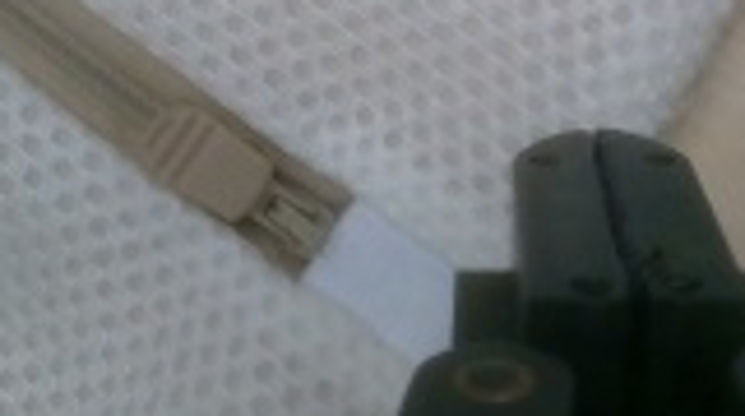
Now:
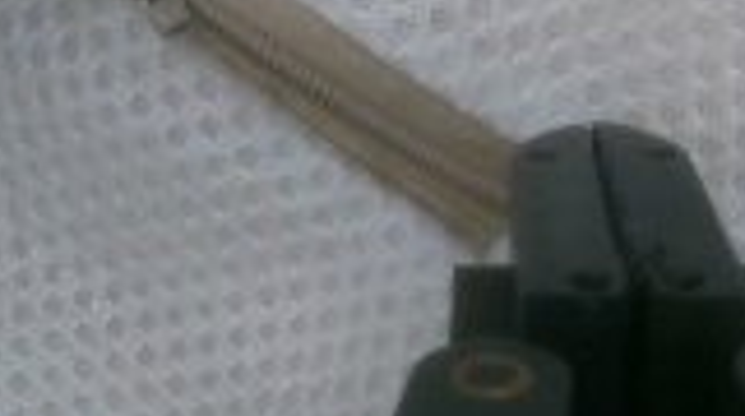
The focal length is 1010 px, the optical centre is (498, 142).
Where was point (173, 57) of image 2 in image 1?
[31, 117]
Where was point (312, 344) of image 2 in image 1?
[149, 359]
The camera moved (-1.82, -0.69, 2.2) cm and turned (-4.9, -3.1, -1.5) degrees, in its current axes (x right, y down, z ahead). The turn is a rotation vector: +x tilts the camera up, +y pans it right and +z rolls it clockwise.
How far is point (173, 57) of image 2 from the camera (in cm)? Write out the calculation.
In image 1: (31, 117)
Lens distortion: small
Corrected for the turn = (31, 117) rotated by (4.9, 3.1, 1.5) degrees = (95, 20)
Disparity in x = 95 − 173 = -78 px
Pixels from centre = 95 − 498 = -403 px
Depth = (focal length × move right − pixels from centre × move ahead) / disparity = (1010 × (-1.82) − (-403) × 2.2) / (-78) = (-1838.2 − (-886.6)) / (-78) = -951.6 / (-78) = 12.2 cm
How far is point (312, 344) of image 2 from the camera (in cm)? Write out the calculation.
In image 1: (149, 359)
Lens distortion: small
Corrected for the turn = (149, 359) rotated by (4.9, 3.1, 1.5) degrees = (209, 259)
Disparity in x = 209 − 312 = -103 px
Pixels from centre = 209 − 498 = -289 px
Depth = (focal length × move right − pixels from centre × move ahead) / disparity = (1010 × (-1.82) − (-289) × 2.2) / (-103) = (-1838.2 − (-635.8)) / (-103) = -1202.4 / (-103) = 11.7 cm
